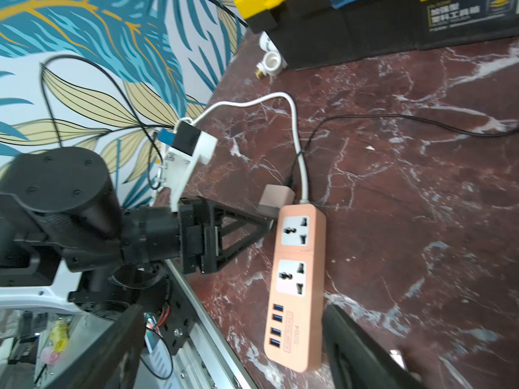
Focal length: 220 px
| object width the power strip at (293, 343) | 5.6 centimetres. |
| the power strip at (293, 343) z-depth | 21.7 centimetres. |
